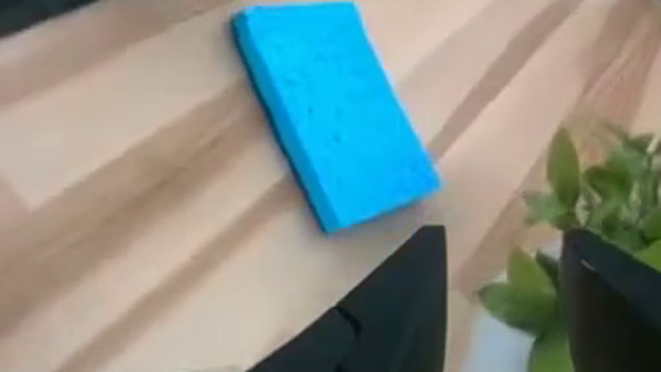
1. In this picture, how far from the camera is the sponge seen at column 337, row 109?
316 mm
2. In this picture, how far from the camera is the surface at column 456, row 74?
373 mm
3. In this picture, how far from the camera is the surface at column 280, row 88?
306 mm
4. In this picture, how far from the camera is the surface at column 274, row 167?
311 mm
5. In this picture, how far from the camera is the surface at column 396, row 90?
350 mm
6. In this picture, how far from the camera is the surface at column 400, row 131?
329 mm
